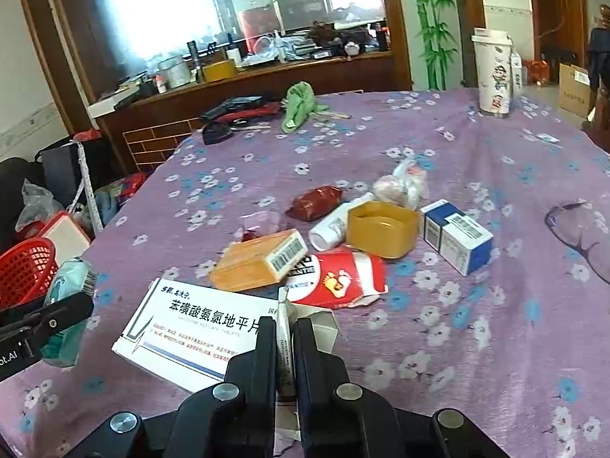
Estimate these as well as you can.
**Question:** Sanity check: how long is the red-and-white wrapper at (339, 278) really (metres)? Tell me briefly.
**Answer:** Somewhere around 0.091 metres.

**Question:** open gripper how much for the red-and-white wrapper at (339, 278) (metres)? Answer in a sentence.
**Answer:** It's about 0.051 metres across.

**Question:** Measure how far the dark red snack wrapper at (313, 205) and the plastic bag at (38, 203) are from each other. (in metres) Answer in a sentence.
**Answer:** I get 1.149 metres.

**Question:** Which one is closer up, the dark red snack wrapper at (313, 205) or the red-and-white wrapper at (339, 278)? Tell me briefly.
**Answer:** Looks like the red-and-white wrapper.

